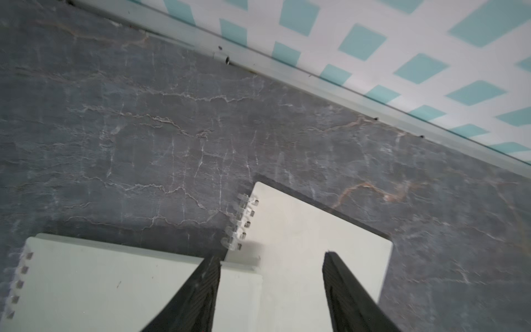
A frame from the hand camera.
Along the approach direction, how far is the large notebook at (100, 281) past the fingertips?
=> 1.0 in.
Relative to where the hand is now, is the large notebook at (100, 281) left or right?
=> Left.
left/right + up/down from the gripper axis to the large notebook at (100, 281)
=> Left 5.0 in, down 2.0 in.
